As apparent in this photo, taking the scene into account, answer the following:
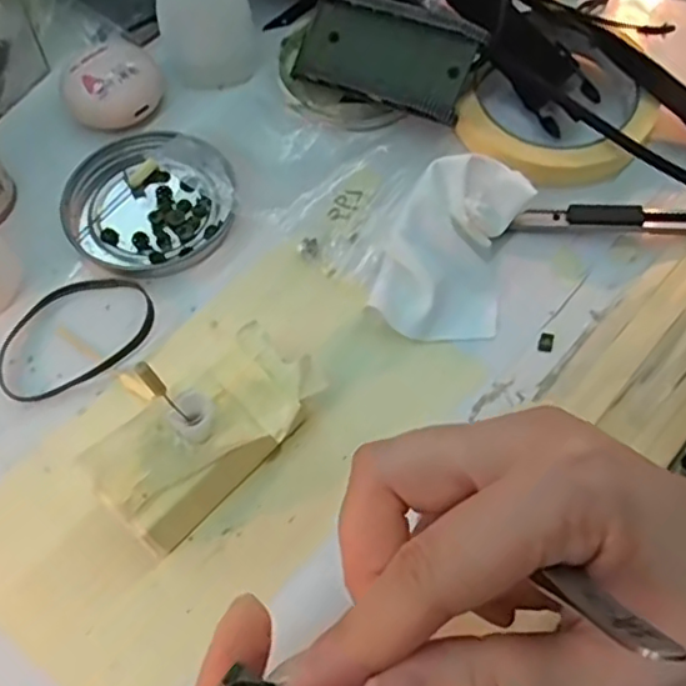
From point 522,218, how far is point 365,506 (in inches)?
7.74

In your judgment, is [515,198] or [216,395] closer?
[216,395]

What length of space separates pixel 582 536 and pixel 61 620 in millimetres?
192

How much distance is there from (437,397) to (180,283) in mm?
124

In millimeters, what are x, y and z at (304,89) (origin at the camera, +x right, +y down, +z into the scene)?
(-20, -131, 374)

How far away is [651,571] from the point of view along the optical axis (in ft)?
0.51

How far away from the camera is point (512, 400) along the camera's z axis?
292 millimetres

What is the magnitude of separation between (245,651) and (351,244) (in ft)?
0.64

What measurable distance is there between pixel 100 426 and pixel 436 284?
15.0cm

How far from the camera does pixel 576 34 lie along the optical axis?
0.36 m

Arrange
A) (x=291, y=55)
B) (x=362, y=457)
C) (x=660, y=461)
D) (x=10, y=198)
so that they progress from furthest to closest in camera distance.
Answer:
1. (x=291, y=55)
2. (x=10, y=198)
3. (x=660, y=461)
4. (x=362, y=457)

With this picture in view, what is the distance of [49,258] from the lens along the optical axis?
0.33 m

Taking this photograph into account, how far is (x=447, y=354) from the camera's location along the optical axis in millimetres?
299

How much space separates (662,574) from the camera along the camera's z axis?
15.4cm

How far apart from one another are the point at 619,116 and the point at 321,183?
0.15 m

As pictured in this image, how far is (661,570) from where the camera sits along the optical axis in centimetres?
15.5

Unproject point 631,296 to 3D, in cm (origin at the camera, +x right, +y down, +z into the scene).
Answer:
(12.5, -2.0, 31.0)

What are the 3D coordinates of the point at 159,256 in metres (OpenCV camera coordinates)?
(-0.083, -0.039, 0.328)

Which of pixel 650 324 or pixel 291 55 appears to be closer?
pixel 650 324

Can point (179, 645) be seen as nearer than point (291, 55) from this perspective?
Yes

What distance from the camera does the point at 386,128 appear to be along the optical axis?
0.35m

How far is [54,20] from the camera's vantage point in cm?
39.8

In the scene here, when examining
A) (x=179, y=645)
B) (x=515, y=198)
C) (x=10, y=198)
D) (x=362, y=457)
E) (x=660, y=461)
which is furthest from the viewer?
(x=10, y=198)
